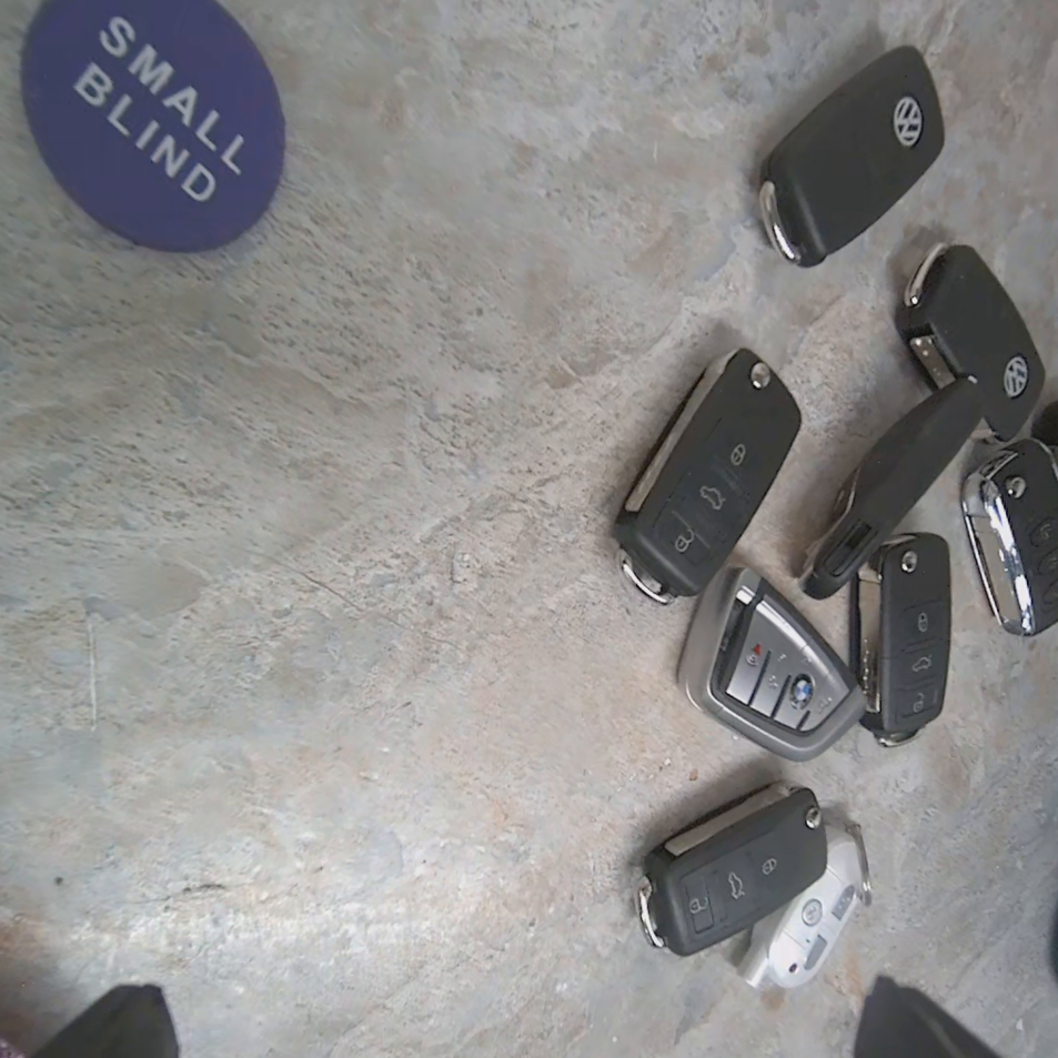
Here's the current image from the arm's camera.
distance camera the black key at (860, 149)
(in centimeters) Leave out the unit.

20.7

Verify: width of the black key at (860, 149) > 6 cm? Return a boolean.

false

